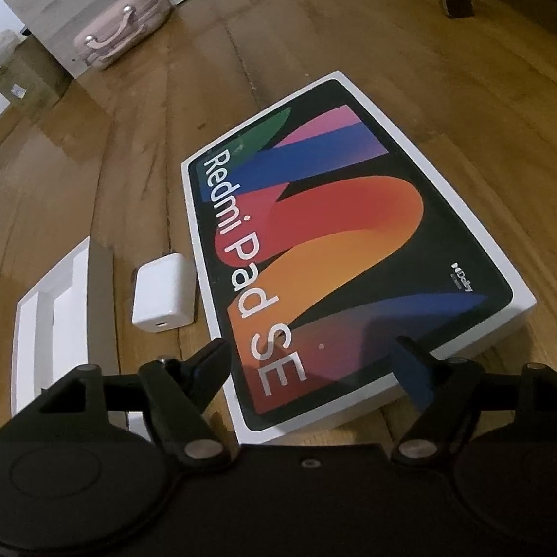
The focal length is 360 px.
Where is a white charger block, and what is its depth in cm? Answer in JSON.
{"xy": [163, 305], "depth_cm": 26.0}
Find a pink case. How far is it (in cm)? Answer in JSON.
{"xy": [141, 11], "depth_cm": 73.0}
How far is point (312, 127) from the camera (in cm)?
26.9
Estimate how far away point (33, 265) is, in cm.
45.1
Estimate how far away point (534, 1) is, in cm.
31.3
